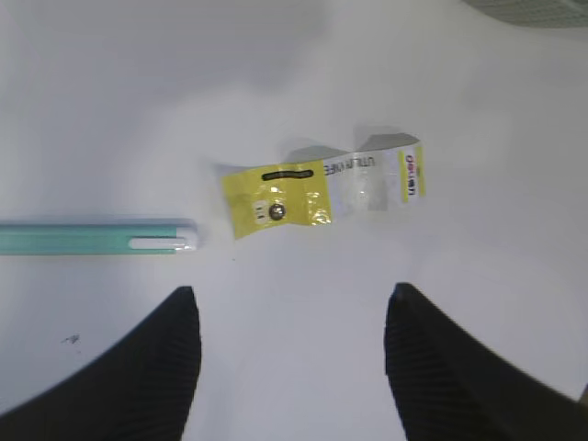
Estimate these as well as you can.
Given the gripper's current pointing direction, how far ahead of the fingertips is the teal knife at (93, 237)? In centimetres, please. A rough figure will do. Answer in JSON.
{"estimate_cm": 12}
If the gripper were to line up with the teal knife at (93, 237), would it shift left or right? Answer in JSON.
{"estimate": "left"}
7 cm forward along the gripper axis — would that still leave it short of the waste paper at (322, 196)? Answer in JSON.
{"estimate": true}
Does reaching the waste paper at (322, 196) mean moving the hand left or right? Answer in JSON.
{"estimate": "right"}
